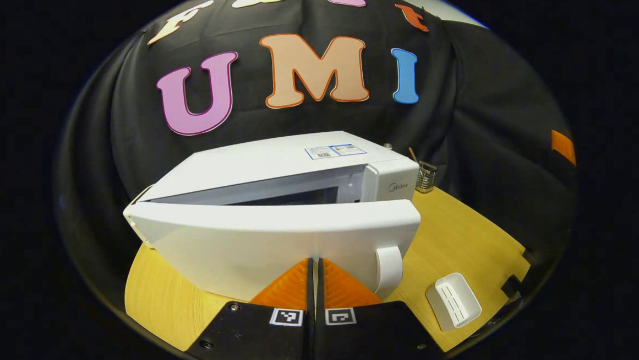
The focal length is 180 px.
Input: Check: the spot at pixel (x=324, y=238) nearer than 30 centimeters to camera?
A. No B. Yes
Output: B.
Input: Along the optical axis, what's the offset from the door handle at (x=388, y=268) to the microwave at (x=271, y=163)?
A. 10 centimeters B. 18 centimeters
Output: A.
Input: The spot at pixel (x=374, y=204) or the spot at pixel (x=189, y=132), which one's closer?
A. the spot at pixel (x=374, y=204) B. the spot at pixel (x=189, y=132)
Output: A.
Input: Depth to the spot at pixel (x=434, y=102), please.
A. 60 centimeters B. 32 centimeters
Output: A.
Input: which is nearer, the spot at pixel (x=387, y=76) or the spot at pixel (x=254, y=303)
A. the spot at pixel (x=254, y=303) B. the spot at pixel (x=387, y=76)
Output: A.
